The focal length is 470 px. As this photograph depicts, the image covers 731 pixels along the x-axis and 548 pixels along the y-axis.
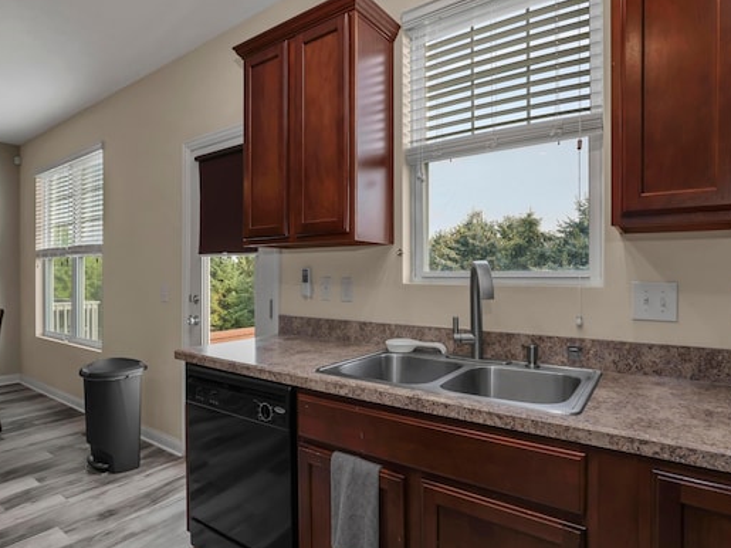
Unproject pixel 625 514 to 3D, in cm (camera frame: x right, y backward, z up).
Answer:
(58, -107, -54)

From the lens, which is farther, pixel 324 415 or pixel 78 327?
pixel 78 327

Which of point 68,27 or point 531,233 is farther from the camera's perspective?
point 68,27

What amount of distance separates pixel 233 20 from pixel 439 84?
4.94ft

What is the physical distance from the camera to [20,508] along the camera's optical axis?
2462mm

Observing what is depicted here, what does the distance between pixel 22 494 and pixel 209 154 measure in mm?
2338

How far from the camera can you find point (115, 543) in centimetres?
219

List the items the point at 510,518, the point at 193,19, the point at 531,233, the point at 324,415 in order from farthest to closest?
1. the point at 193,19
2. the point at 531,233
3. the point at 324,415
4. the point at 510,518

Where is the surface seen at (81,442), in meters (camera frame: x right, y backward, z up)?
(-2.16, -3.44, -1.28)

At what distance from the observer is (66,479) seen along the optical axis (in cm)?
283

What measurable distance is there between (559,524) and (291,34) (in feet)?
7.02

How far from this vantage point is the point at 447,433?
1.30 metres

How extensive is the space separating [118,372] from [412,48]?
2.58m

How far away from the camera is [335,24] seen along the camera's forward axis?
2.00 m

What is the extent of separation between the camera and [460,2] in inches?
79.9

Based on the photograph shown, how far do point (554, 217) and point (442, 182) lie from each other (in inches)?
20.7

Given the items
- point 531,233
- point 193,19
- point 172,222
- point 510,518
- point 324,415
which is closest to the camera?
point 510,518

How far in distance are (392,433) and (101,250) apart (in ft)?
12.2

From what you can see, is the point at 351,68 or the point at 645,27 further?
the point at 351,68

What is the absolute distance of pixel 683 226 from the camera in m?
1.47

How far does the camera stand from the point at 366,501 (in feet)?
4.72

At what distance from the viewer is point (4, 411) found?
166 inches

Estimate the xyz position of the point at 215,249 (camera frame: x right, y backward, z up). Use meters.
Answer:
(-1.01, -3.07, 0.17)
